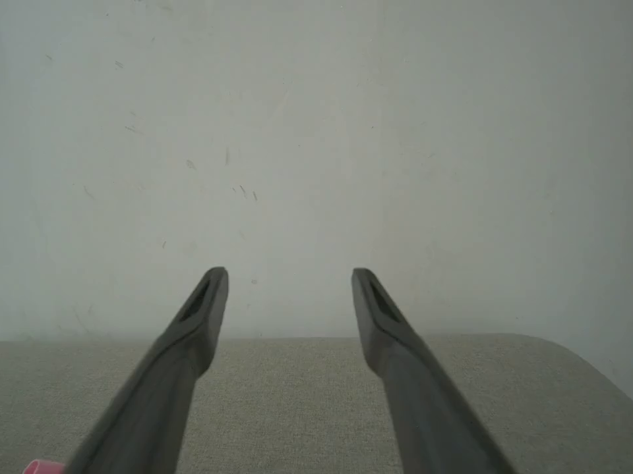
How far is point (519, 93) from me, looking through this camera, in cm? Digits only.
45.7

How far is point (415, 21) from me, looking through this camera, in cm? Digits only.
43.5

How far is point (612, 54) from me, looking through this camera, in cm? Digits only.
43.7

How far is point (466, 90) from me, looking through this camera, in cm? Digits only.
45.9

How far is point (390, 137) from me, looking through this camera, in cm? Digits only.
48.2

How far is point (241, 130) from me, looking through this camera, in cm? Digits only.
48.8

